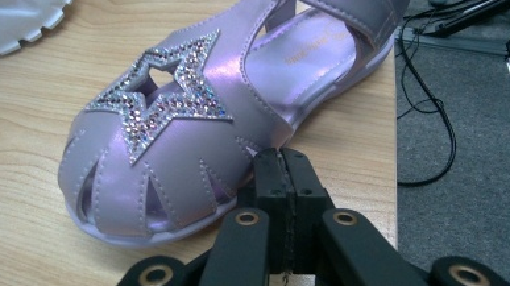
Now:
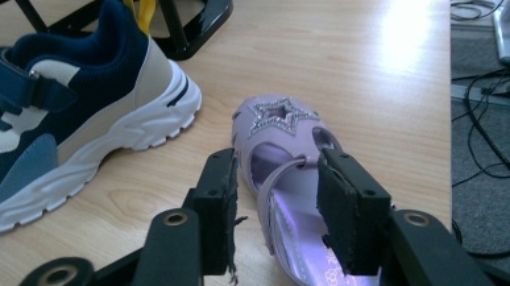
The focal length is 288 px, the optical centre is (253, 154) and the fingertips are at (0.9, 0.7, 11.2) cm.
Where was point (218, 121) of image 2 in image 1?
[103, 21]
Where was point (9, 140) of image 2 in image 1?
out of view
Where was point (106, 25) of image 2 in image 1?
out of view
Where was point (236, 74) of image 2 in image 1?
out of view
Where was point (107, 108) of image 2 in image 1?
out of view
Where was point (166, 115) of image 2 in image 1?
[11, 3]
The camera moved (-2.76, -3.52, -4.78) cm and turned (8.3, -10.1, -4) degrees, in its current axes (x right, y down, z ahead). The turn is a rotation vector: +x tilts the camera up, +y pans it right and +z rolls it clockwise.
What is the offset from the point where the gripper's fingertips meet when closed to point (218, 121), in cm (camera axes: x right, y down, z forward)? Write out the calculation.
Match in image 1: (103, 21)
Lens distortion: small
With the camera's turn undone = (103, 21) rotated by (-8.3, 10.1, 4) degrees = (176, 69)
Disparity in y = 69 - 121 = -52 px
Pixels from centre = 69 - 154 = -85 px
Depth = (focal length * move down - pixels from centre * move ahead) / disparity = (288 * (-3.52) - (-85) * (-4.78)) / (-52) = (-1013.76 - 406.3) / (-52) = -1420.06 / (-52) = 27.3 cm
Right of the camera = (x - centre x) * depth / focal length = (218 - 253) * 27.3 / 288 = -3.3 cm
Down from the camera = (y - centre y) * depth / focal length = (121 - 154) * 27.3 / 288 = -3.1 cm
From the fingertips = (right, down, depth) - fingertips = (-3.3, -3.1, 27.3) - (0.9, 0.7, 11.2) = (-4.2, -3.8, 16.1) cm
Would the fingertips close on that exact spot? no
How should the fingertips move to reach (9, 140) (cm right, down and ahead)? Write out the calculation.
Match in image 1: out of view, so can't triangulate
Depth by eye ≈ 19.1 cm
Right of the camera ≈ -16.4 cm
Down from the camera ≈ -1.0 cm
From the fingertips = (right, down, depth) - fingertips = (-16.4, -1.0, 19.1) - (0.9, 0.7, 11.2) = (-17.3, -1.7, 7.9) cm
Would the fingertips close on that exact spot? no
